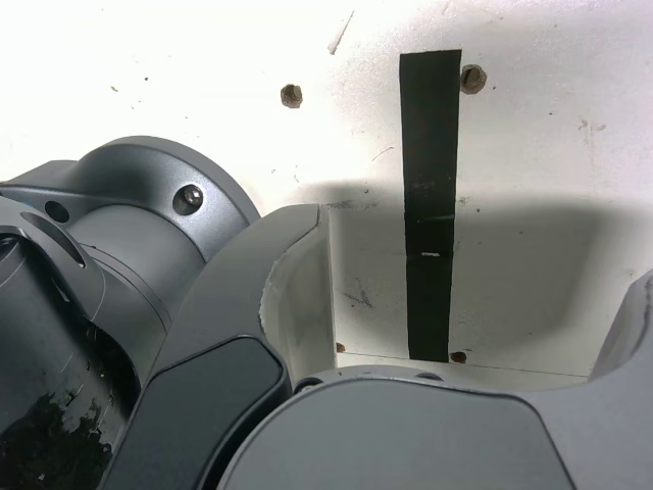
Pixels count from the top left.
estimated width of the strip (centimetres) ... 2.0
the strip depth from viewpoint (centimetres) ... 16.1
